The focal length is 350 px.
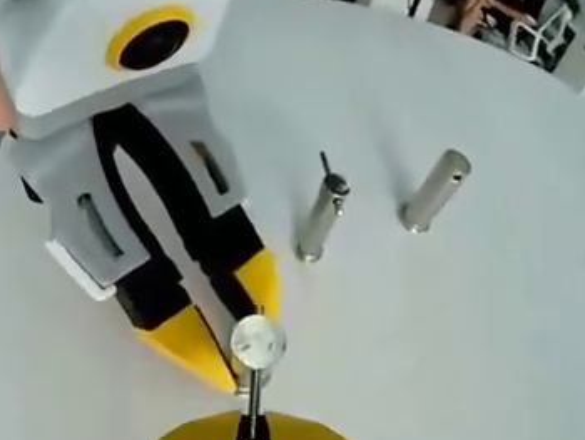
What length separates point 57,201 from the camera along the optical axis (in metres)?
0.100

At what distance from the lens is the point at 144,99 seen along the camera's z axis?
0.121m

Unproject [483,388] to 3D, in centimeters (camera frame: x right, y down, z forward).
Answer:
(12.8, 10.2, 18.6)

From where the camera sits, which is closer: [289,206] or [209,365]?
[209,365]

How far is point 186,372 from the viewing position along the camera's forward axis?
16.1cm

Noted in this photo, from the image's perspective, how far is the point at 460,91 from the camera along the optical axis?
387 mm

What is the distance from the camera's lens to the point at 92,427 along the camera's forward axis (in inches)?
5.24

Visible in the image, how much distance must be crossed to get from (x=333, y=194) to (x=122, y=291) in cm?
9.9

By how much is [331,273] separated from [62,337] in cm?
16.0

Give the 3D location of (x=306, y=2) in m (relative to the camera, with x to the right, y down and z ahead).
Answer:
(0.033, -0.319, 0.453)

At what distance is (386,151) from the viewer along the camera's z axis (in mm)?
284

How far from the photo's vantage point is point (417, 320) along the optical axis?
0.204 metres

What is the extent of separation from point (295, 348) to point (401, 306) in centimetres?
7.3

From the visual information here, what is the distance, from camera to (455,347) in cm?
19.9

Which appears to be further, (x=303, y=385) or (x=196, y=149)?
(x=303, y=385)

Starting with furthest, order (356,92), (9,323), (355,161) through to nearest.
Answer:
(356,92) > (355,161) > (9,323)
